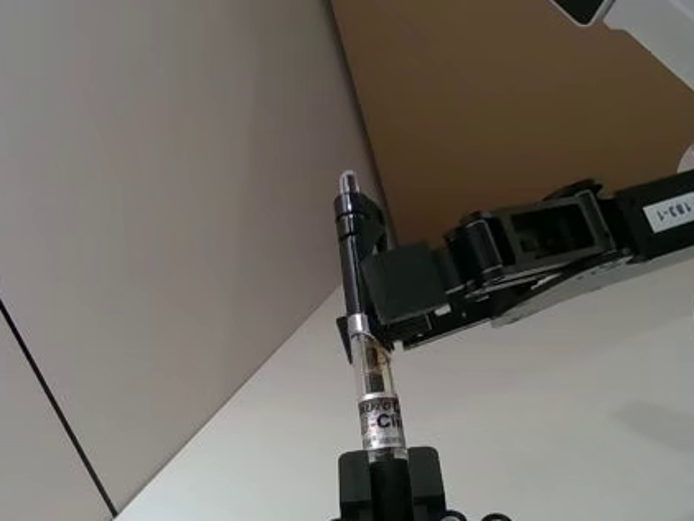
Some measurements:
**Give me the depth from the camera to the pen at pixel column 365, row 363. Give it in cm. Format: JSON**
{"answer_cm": 18.0}

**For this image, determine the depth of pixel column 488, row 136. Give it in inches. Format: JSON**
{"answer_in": 32.7}

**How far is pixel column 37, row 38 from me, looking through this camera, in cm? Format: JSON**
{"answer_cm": 50.9}

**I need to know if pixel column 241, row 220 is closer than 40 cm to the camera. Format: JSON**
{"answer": false}

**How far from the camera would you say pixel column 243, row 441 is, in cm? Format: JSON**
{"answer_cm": 58.2}

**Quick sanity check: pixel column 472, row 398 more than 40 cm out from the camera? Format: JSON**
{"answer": true}

